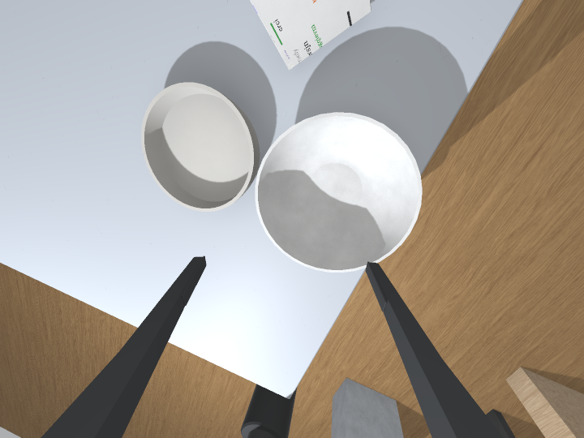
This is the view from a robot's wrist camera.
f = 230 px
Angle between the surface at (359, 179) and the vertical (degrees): 86
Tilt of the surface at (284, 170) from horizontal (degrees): 51
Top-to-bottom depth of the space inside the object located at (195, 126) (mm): 22
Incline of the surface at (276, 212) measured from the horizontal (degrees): 59
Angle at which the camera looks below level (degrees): 67
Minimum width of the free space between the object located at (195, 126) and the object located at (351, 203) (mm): 19
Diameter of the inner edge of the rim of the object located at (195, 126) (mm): 127
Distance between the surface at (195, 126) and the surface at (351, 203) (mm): 200
